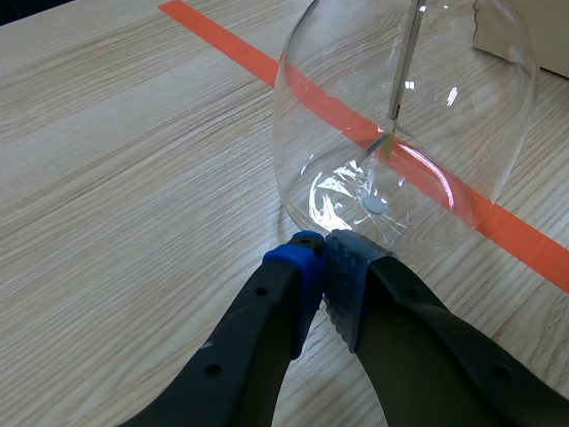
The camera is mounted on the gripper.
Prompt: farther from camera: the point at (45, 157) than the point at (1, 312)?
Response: yep

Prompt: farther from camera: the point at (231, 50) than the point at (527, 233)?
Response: yep

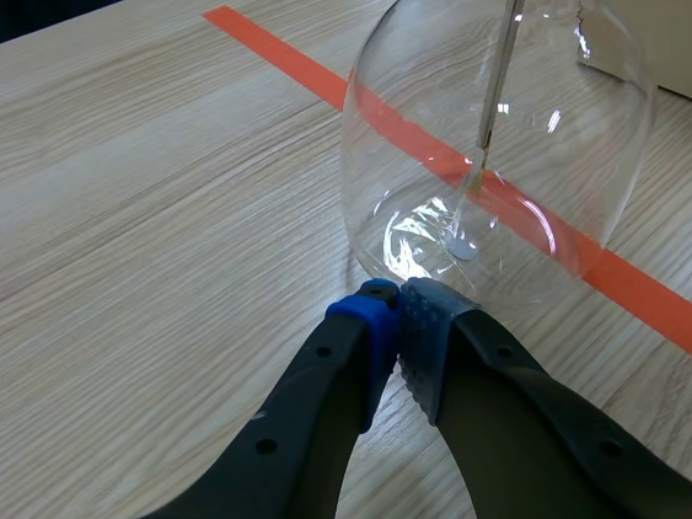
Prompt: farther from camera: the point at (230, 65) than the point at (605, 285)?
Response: yep

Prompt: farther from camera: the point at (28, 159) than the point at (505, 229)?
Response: yep

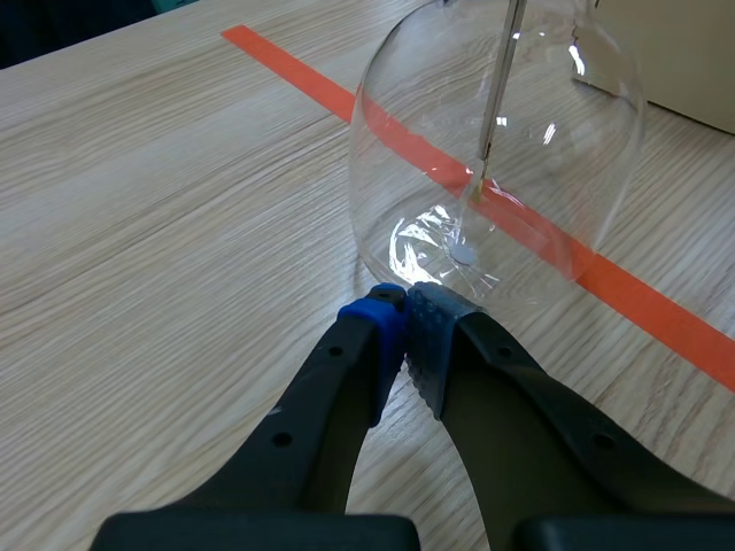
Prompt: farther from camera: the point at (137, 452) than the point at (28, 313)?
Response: nope

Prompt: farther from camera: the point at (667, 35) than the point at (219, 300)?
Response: yep

